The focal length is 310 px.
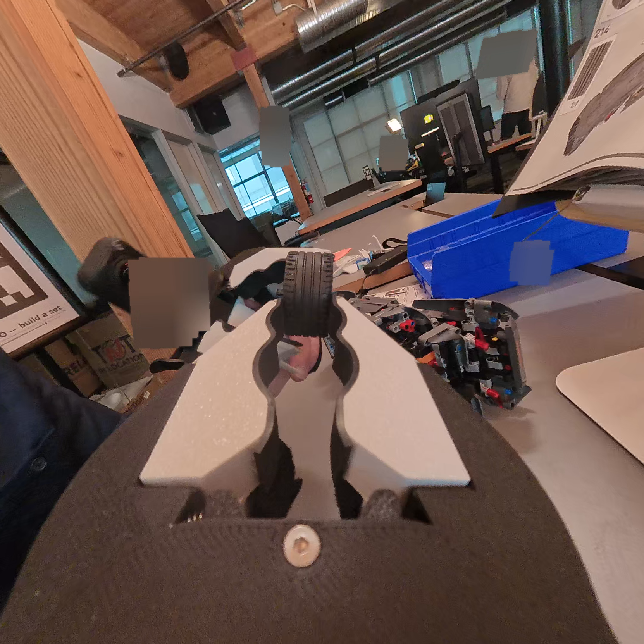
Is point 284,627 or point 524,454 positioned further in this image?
point 524,454

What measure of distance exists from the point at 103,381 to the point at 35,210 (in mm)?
1657

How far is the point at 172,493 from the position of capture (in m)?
0.06

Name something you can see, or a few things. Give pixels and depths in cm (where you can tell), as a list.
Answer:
- blue bin (518, 248)
- wheel (308, 292): 14.1 cm

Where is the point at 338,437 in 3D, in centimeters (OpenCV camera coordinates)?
(0.3, 2.8, 7.4)

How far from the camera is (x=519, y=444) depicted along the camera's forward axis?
28.2cm

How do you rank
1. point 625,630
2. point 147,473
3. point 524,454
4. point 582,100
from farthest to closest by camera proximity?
point 582,100
point 524,454
point 625,630
point 147,473

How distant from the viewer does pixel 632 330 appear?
35.6cm

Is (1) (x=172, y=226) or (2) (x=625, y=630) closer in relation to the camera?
(2) (x=625, y=630)

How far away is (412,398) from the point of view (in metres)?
0.08

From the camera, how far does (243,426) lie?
7.2cm

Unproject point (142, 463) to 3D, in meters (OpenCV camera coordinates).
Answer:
(-0.038, 0.030, 0.062)

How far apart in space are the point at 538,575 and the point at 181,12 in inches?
213.89

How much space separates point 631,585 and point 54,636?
0.902 feet

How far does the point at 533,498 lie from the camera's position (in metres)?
0.06

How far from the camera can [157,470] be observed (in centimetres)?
6.1

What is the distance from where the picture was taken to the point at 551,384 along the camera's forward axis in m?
0.33

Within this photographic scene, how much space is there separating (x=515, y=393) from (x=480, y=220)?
0.48 metres
